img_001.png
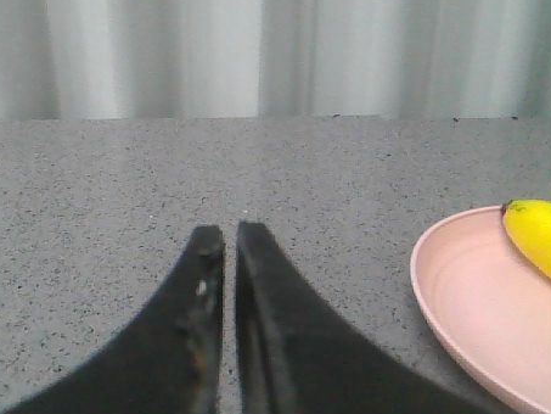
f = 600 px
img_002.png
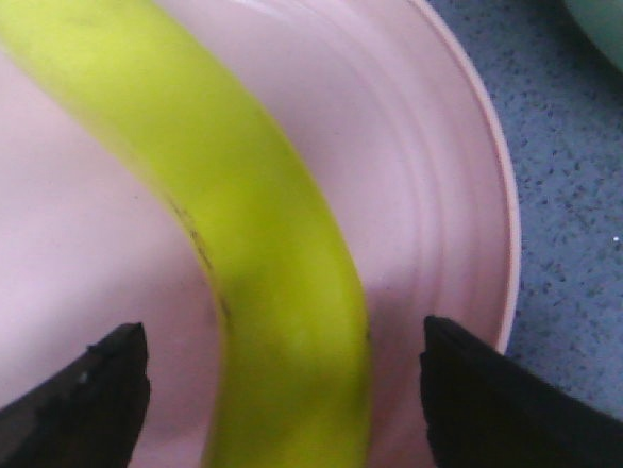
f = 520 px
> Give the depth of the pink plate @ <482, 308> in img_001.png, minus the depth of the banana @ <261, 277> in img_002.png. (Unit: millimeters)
239 millimeters
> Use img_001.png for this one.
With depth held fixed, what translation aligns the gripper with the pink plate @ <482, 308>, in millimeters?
right 157 millimeters; down 159 millimeters
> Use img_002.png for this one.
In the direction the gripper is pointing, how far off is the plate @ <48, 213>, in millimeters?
47 millimeters
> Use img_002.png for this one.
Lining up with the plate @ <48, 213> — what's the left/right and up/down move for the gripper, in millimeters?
left 66 millimeters; up 24 millimeters
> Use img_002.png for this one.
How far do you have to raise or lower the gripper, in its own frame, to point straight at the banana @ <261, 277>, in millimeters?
up 18 millimeters
